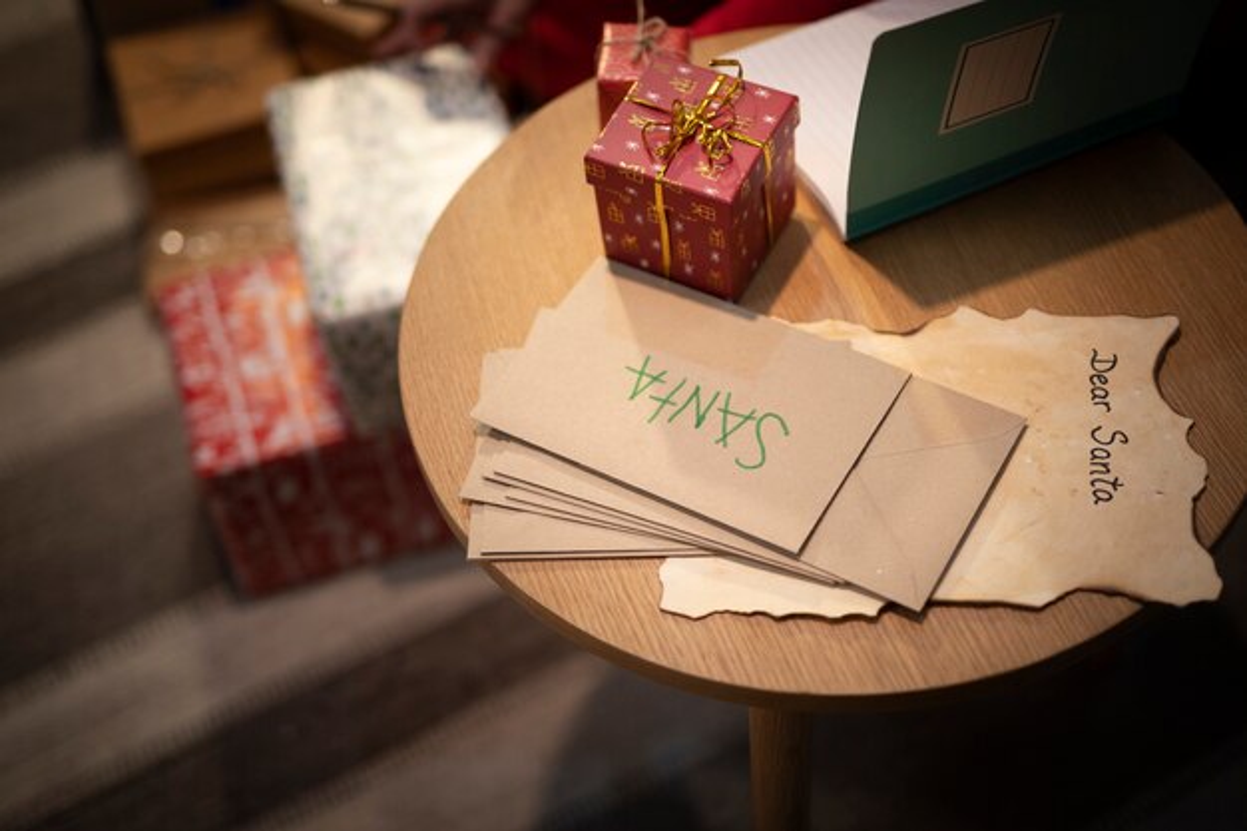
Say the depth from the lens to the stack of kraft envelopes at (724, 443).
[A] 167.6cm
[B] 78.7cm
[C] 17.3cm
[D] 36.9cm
B
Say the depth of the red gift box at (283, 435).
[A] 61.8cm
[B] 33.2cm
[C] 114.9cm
C
